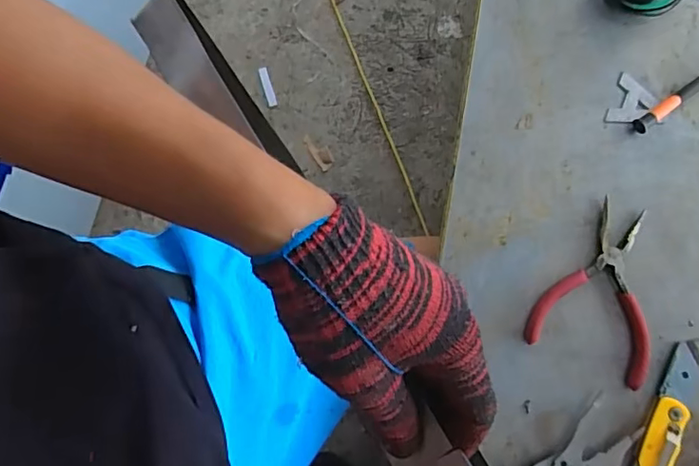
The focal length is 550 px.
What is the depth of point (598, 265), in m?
0.470
